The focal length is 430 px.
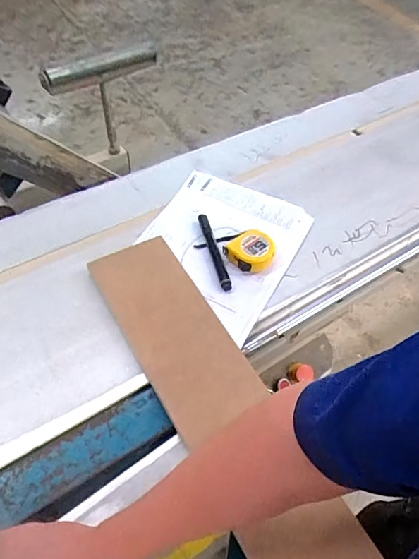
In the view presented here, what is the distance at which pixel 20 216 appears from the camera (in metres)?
0.718

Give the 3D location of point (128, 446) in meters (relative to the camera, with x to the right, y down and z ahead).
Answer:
(-0.096, 0.197, 0.501)

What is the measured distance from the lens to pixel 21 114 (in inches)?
99.09

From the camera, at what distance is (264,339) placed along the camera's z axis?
0.615 meters

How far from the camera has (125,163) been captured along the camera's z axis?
50.18 inches

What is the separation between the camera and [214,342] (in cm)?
56.7

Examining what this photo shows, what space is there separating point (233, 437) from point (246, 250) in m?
0.353

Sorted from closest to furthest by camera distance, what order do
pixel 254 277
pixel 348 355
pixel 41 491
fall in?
pixel 41 491
pixel 254 277
pixel 348 355

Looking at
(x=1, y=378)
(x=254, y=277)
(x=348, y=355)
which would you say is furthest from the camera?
(x=348, y=355)

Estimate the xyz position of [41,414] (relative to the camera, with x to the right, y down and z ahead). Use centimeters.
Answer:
(-20.4, 16.5, 52.3)

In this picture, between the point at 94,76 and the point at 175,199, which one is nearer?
the point at 175,199

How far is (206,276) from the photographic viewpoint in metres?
0.648

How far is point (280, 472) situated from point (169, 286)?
0.342 meters

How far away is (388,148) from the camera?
2.850ft

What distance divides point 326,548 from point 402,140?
2.552ft

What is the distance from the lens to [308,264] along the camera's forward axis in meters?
0.676

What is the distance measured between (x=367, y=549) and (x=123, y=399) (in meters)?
0.321

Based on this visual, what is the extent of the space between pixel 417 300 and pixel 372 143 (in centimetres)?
109.3

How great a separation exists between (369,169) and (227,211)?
1.024 ft

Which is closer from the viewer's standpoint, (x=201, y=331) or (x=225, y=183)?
(x=201, y=331)

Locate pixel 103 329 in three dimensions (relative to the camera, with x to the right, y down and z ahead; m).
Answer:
(-0.146, 0.069, 0.596)

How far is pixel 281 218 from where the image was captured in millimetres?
722

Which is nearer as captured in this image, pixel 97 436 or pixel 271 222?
pixel 97 436
